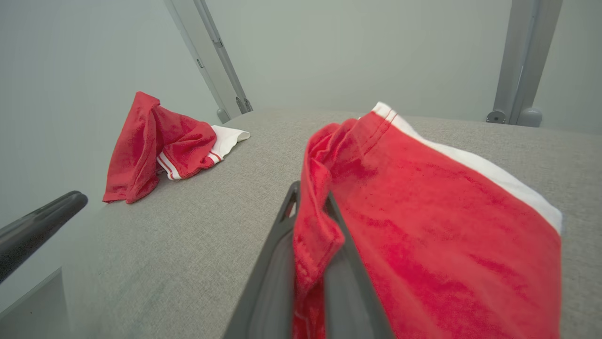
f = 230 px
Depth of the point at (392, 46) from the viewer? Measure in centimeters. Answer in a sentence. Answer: Seen from the camera, the point at (392, 46) lies at a depth of 57.1 cm.
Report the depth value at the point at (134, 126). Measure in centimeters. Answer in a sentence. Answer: Measured from the camera, the point at (134, 126) is 36.9 cm away.
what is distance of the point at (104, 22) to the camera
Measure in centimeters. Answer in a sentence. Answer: The distance between the lens and the point at (104, 22) is 68.6 cm.
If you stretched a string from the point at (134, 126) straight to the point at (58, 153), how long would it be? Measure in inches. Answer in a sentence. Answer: The Euclidean distance from the point at (134, 126) to the point at (58, 153) measures 21.7 in.
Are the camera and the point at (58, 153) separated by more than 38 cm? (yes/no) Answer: Yes.
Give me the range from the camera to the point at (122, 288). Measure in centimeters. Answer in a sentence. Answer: The point at (122, 288) is at a depth of 25.4 cm.
